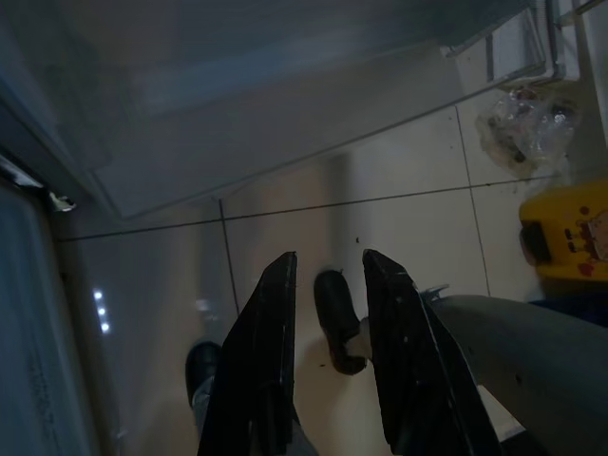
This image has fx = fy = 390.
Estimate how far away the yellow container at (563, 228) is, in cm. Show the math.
Real span ≈ 21.0 cm
Edge pixels: (563, 187), (563, 277)
Apparent span = 277 - 187 = 90 px
Depth = focal length · real span / apparent span = 390 · 21.0 / 90 = 91.0 cm
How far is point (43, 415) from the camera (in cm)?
49.4
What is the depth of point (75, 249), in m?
0.593
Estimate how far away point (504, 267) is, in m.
0.921
